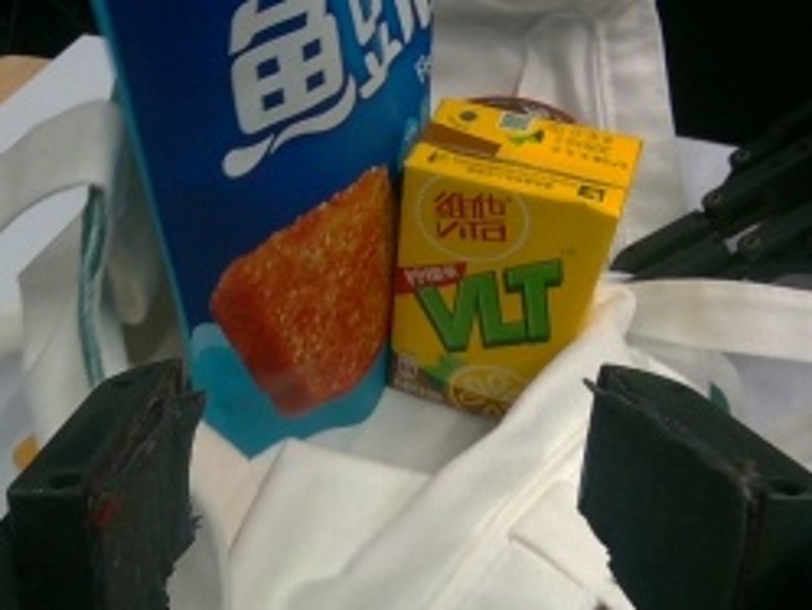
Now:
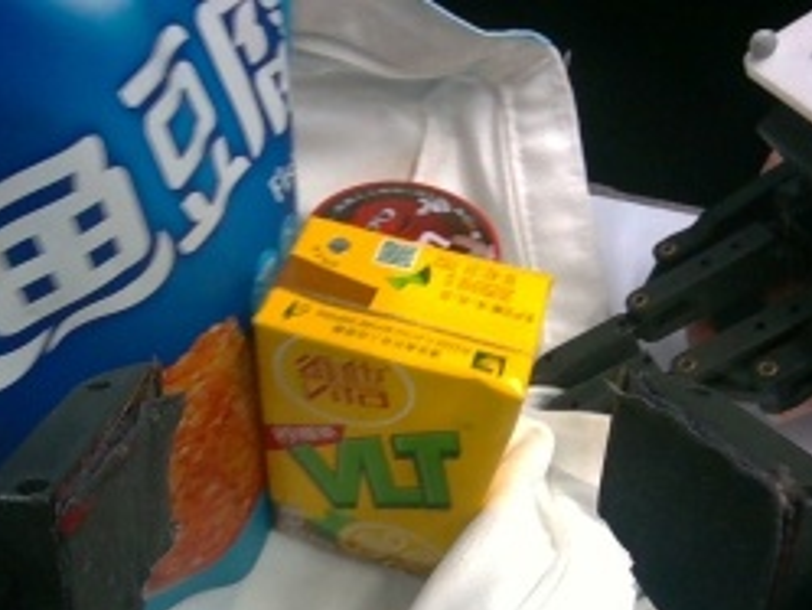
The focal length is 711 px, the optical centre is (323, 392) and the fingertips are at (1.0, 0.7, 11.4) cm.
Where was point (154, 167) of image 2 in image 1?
[351, 23]
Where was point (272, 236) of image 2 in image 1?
[415, 108]
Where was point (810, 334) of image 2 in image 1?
out of view
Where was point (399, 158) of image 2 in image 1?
[502, 84]
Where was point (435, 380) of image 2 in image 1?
[548, 207]
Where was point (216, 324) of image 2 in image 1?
[375, 166]
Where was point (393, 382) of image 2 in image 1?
[513, 213]
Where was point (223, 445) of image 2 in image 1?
[367, 278]
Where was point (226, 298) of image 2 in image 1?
[383, 147]
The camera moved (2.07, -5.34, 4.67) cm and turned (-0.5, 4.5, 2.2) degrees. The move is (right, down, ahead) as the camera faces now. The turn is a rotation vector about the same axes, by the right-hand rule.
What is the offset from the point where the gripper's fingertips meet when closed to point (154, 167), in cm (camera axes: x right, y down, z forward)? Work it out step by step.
In image 1: (351, 23)
Lens distortion: small
With the camera's turn undone = (351, 23) rotated by (0.5, -4.5, -2.2) degrees = (281, 15)
Shift in y = 15 - 167 = -152 px
Pixels from centre = 15 - 392 = -377 px
Depth = (focal length * move down - pixels from centre * move ahead) / shift = (711 * (-5.34) - (-377) * 4.67) / (-152) = (-3796.74 - (-1760.59)) / (-152) = -2036.15 / (-152) = 13.4 cm
Right of the camera = (x - centre x) * depth / focal length = (154 - 323) * 13.4 / 711 = -3.2 cm
Down from the camera = (y - centre y) * depth / focal length = (167 - 392) * 13.4 / 711 = -4.2 cm
Offset = (right, down, depth) - fingertips = (-3.2, -4.2, 13.4) - (1.0, 0.7, 11.4) = (-4.2, -4.9, 2.0) cm
Between the fingers? no
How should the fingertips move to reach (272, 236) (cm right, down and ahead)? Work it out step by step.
In image 1: (415, 108)
Lens distortion: small
With the camera's turn undone = (415, 108) rotated by (0.5, -4.5, -2.2) degrees = (348, 100)
Shift in y = 100 - 236 = -136 px
Pixels from centre = 100 - 392 = -292 px
Depth = (focal length * move down - pixels from centre * move ahead) / shift = (711 * (-5.34) - (-292) * 4.67) / (-136) = (-3796.74 - (-1363.64)) / (-136) = -2433.1 / (-136) = 17.9 cm
Right of the camera = (x - centre x) * depth / focal length = (272 - 323) * 17.9 / 711 = -1.3 cm
Down from the camera = (y - centre y) * depth / focal length = (236 - 392) * 17.9 / 711 = -3.9 cm
Offset = (right, down, depth) - fingertips = (-1.3, -3.9, 17.9) - (1.0, 0.7, 11.4) = (-2.3, -4.6, 6.5) cm
Between the fingers? no
